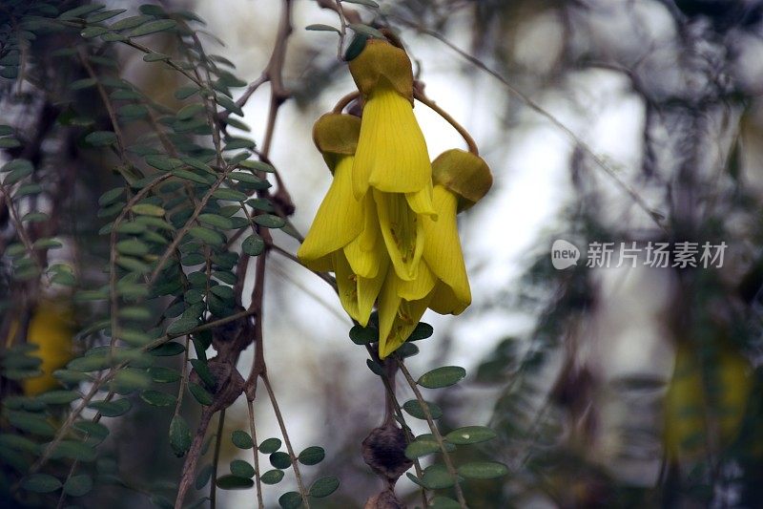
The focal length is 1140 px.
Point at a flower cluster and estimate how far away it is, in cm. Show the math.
Pixel: (392, 205)
Endpoints: (378, 39), (401, 343)
Apparent span = √((401 − 378)² + (343 − 39)²) = 305 px
Physical span ≈ 4.6 cm
Depth = focal length × physical span / apparent span = 1140 × 4.6 / 305 = 17.2 cm
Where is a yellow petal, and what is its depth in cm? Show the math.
Pixel: (446, 248)
Endpoints: (436, 185), (459, 311)
Apparent span = √((459 − 436)² + (311 − 185)²) = 128 px
Physical span ≈ 1.9 cm
Depth = focal length × physical span / apparent span = 1140 × 1.9 / 128 = 16.9 cm
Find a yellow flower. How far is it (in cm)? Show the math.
Pixel: (346, 224)
Endpoints: (331, 114), (361, 324)
Apparent span = √((361 − 331)² + (324 − 114)²) = 212 px
Physical span ≈ 3.2 cm
Depth = focal length × physical span / apparent span = 1140 × 3.2 / 212 = 17.2 cm
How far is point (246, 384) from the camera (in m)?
0.17
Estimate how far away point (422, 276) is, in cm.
17.0
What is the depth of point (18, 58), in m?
0.18
